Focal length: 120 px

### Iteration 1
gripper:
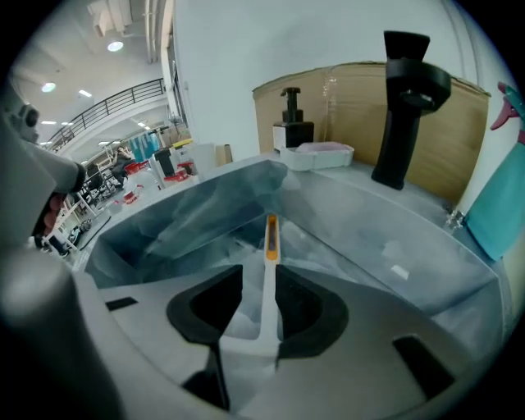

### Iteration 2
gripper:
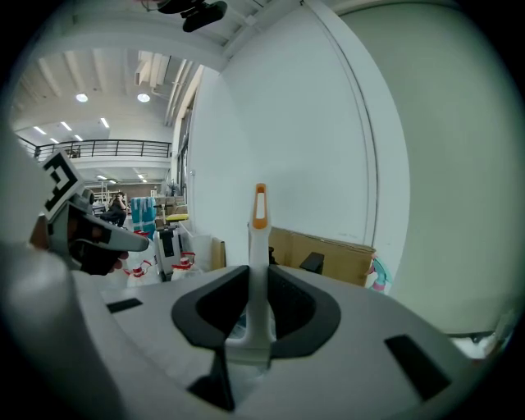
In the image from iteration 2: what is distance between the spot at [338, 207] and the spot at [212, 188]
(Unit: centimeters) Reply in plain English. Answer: Straight-line distance, the spot at [338, 207] to the spot at [212, 188]: 103.7cm.
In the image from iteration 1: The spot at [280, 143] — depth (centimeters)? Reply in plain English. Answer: The estimated depth of the spot at [280, 143] from the camera is 24.2cm.
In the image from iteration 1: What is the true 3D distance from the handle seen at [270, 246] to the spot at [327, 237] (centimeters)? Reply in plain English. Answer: The distance from the handle seen at [270, 246] to the spot at [327, 237] is 10.3cm.
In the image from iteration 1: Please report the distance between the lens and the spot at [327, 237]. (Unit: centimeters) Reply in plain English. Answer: The spot at [327, 237] sits 19.9cm from the camera.
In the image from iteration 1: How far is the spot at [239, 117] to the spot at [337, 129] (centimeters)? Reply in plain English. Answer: Taking depth into account, the spot at [239, 117] and the spot at [337, 129] are 47.5cm apart.
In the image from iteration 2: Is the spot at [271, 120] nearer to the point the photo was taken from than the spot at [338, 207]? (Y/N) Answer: N
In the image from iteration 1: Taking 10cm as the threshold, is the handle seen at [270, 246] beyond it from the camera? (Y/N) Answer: Y
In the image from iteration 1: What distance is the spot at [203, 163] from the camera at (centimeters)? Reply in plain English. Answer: The picture puts the spot at [203, 163] at a depth of 86.5cm.
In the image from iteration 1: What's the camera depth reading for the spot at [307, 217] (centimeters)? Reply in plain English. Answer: The camera depth at the spot at [307, 217] is 22.1cm.
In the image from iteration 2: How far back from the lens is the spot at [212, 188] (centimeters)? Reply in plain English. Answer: The spot at [212, 188] has a depth from the camera of 110.8cm.
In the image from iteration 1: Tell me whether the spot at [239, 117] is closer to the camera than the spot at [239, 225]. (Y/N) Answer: N
